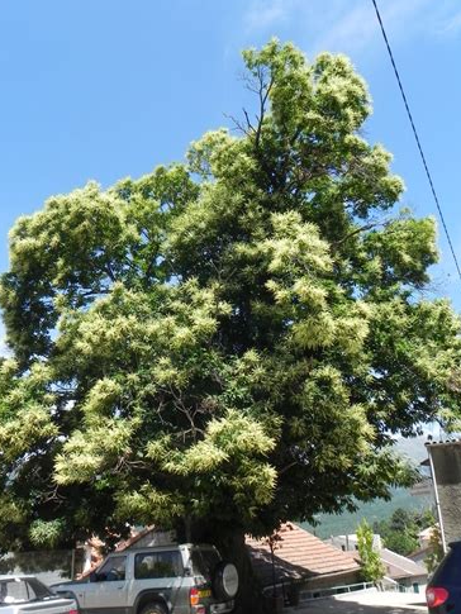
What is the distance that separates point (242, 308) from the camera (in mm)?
14907

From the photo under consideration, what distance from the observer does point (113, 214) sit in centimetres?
1581

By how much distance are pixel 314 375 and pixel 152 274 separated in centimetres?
652

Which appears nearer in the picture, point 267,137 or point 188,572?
point 188,572

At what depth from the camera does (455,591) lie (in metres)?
6.60

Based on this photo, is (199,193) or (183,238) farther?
(199,193)

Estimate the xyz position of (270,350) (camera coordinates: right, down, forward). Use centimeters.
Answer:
(94, 101, 1362)

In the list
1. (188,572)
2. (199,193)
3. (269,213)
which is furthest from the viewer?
(199,193)

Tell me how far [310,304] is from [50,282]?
8.56m

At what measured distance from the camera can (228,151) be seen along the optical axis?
16.1 m

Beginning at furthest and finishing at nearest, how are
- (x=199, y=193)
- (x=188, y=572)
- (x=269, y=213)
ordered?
(x=199, y=193) > (x=269, y=213) > (x=188, y=572)

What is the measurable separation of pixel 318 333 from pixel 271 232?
3.68 m

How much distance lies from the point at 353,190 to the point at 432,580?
1190cm

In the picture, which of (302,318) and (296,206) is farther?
(296,206)

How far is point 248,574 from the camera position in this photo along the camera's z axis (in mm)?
15346

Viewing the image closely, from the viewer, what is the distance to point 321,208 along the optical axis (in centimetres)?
1636

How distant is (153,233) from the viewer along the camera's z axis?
57.9ft

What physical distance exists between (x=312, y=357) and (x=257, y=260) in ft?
9.40

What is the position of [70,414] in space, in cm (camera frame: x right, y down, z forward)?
(-422, 283, 1500)

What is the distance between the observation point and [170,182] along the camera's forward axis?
745 inches

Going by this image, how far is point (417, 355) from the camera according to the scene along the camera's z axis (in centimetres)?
1390

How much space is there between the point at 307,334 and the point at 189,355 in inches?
113

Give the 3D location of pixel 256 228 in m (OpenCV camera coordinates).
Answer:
(0.65, -1.98, 14.50)
